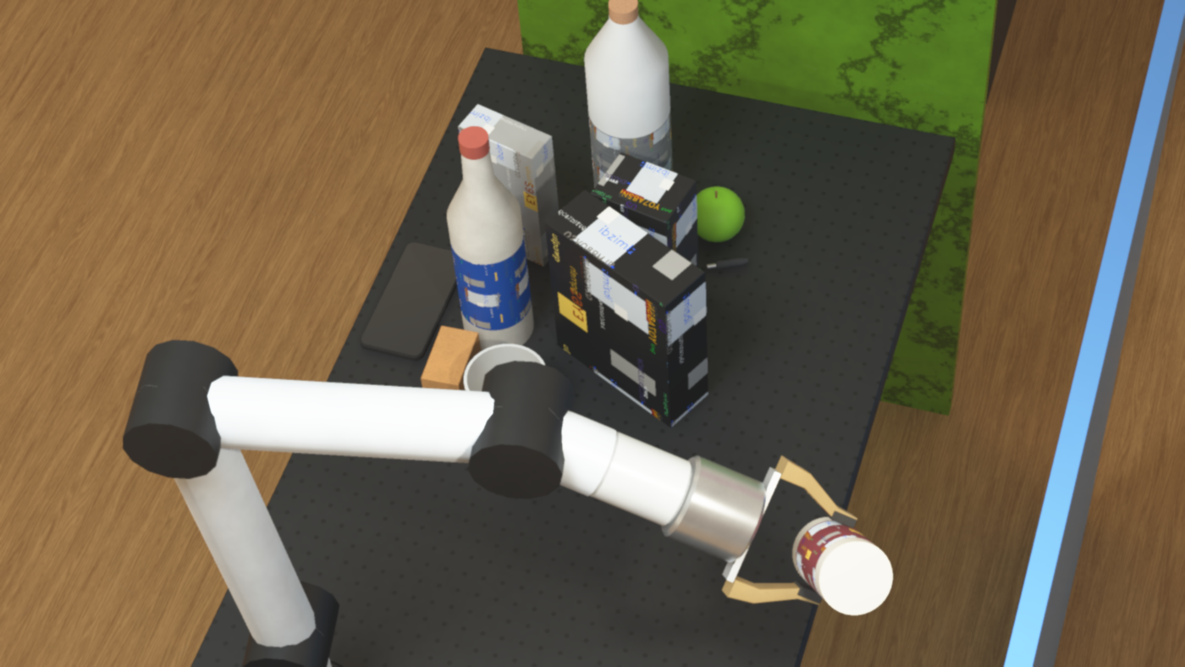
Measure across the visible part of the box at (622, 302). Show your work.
True span ≈ 20.4 cm
Opposite edges: (547, 247), (706, 364)
Span in the image = √((706 - 547)² + (364 - 247)²) = 197 px
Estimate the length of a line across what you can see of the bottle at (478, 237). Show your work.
True span ≈ 7.3 cm
Opposite edges: (451, 241), (522, 232)
Span in the image = √((522 - 451)² + (241 - 232)²) = 72 px
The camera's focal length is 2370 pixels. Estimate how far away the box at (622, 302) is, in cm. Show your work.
Distance from the camera = focal length · true span / span in the image = 2370 · 20.4 / 197 = 245.4 cm
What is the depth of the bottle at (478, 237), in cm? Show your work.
Distance from the camera = focal length · true span / span in the image = 2370 · 7.3 / 72 = 240.3 cm
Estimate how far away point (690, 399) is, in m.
2.471
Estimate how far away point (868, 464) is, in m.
3.304
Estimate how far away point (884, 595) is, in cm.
189.0
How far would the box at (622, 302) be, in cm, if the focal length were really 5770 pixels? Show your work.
Distance from the camera = focal length · true span / span in the image = 5770 · 20.4 / 197 = 597.5 cm
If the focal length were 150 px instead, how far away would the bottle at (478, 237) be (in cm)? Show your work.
Distance from the camera = focal length · true span / span in the image = 150 · 7.3 / 72 = 15.2 cm
